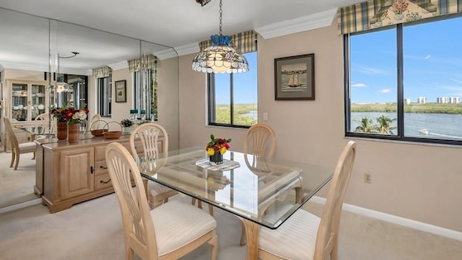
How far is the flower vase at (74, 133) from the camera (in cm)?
289.8
